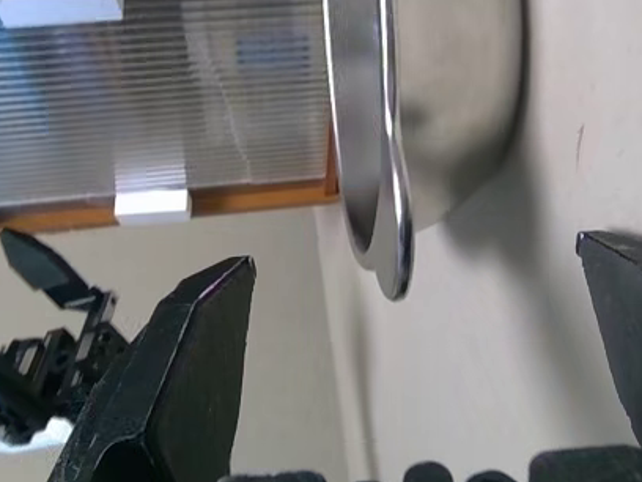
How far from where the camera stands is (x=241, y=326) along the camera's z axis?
4.15 inches

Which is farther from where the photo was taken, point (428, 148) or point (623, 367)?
point (428, 148)

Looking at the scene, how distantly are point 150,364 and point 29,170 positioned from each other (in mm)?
461

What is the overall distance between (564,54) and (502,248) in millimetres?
65

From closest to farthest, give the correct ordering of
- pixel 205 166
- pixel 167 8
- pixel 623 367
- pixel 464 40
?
pixel 623 367, pixel 464 40, pixel 167 8, pixel 205 166

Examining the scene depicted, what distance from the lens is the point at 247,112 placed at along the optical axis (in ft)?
1.491

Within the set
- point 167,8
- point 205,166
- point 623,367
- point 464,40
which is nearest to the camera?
point 623,367

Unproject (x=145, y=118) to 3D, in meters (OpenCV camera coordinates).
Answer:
(-0.125, -0.087, 0.444)

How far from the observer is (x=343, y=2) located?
0.226 meters

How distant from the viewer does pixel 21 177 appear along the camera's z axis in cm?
48.8

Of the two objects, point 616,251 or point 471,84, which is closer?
point 616,251

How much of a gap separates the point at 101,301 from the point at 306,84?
206 mm

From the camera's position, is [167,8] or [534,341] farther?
[167,8]

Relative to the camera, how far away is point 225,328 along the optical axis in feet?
0.311

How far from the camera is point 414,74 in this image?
0.421 feet

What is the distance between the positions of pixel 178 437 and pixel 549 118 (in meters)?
0.109

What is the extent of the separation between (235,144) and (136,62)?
0.118m

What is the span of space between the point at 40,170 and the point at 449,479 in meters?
0.486

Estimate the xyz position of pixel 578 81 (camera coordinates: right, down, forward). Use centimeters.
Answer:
(5.3, -3.3, 12.5)

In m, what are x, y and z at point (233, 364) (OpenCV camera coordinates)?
(-0.013, 0.019, 0.098)

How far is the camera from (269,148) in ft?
1.647

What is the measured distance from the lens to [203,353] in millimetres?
83

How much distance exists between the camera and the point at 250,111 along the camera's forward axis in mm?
453
